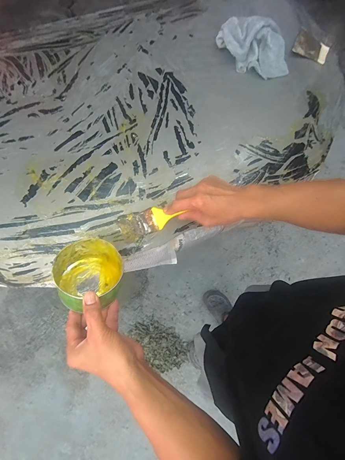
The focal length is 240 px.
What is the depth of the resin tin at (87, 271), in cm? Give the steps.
Opposite edges: (81, 240), (81, 313)
Actual span ≈ 12.0 cm
Span in pixels = 313 - 240 = 73 px
Distance from the camera = focal length × actual span / span in pixels = 240 × 12.0 / 73 = 39.5 cm
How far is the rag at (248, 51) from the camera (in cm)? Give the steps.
Opposite edges: (216, 43), (285, 43)
Actual span ≈ 17.7 cm
Span in pixels = 285 - 216 = 69 px
Distance from the camera = focal length × actual span / span in pixels = 240 × 17.7 / 69 = 61.6 cm
